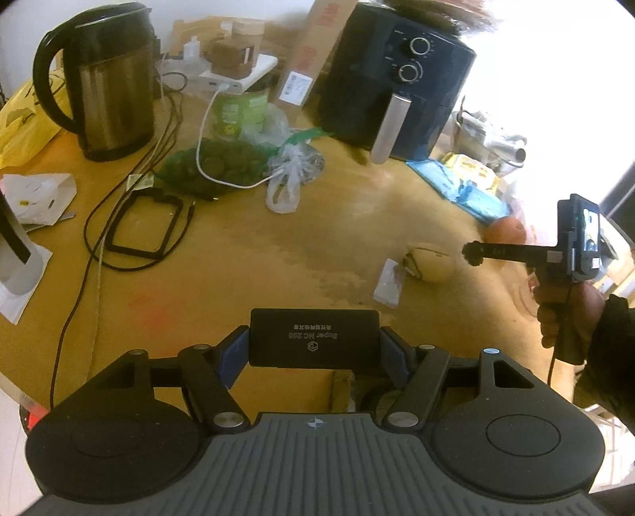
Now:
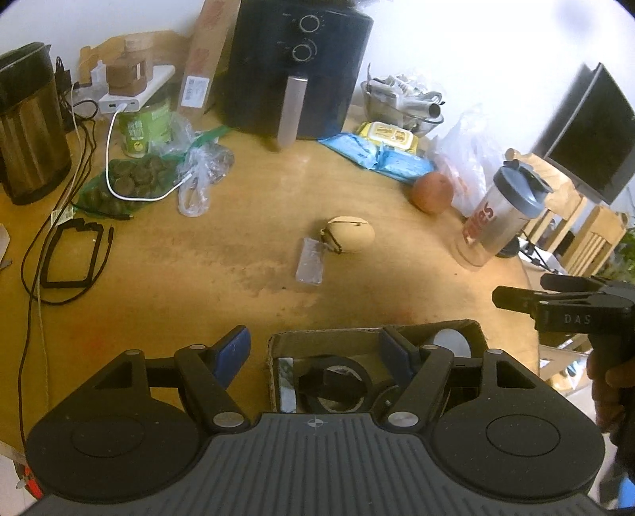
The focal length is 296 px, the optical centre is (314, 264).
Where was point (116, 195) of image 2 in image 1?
[203, 174]
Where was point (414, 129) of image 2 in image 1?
[495, 169]
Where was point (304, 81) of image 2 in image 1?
[407, 102]
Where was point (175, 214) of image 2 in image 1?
[261, 206]
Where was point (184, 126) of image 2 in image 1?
[280, 120]
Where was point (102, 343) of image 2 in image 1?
[164, 321]
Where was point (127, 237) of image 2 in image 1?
[208, 218]
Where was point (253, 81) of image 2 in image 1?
[354, 90]
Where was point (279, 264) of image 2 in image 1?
[359, 279]
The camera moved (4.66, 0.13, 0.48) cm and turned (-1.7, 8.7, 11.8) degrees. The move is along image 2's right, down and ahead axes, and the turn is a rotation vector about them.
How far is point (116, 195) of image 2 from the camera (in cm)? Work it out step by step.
In image 1: (203, 174)
Lens distortion: too large to triangulate
Estimated depth: about 32.8 cm
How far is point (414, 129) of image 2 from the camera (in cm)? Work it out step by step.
In image 1: (495, 169)
Lens distortion: too large to triangulate
Estimated depth: about 62.6 cm
